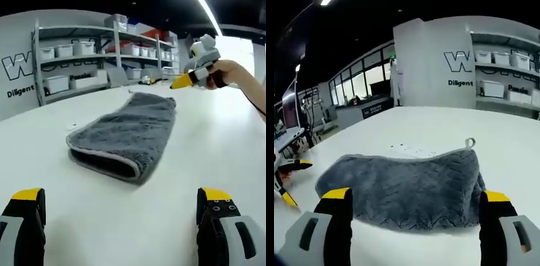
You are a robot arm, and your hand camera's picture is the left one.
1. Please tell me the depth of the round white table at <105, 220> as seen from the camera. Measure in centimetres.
Roughly 12.1 cm.
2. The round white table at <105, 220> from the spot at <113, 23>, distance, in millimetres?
Roughly 3121 mm.
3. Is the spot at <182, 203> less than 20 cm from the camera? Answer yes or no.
Yes.
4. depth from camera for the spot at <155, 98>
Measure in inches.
Roughly 17.5 in.
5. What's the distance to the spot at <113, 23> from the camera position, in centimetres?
Roughly 210.3 cm.
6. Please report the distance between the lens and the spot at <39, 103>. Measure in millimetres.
Roughly 1976 mm.
